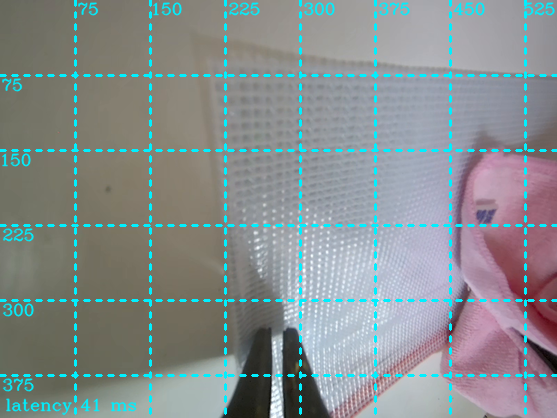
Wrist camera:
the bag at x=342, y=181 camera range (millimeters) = 85
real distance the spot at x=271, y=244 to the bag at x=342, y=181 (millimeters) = 33
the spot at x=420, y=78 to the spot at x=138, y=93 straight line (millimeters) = 90
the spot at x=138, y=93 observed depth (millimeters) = 52
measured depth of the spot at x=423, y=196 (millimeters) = 107
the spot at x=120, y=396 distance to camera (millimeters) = 77
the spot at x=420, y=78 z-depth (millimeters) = 83
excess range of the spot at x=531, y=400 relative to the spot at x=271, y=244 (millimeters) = 74
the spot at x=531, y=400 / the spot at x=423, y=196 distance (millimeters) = 165
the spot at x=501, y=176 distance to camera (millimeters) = 127
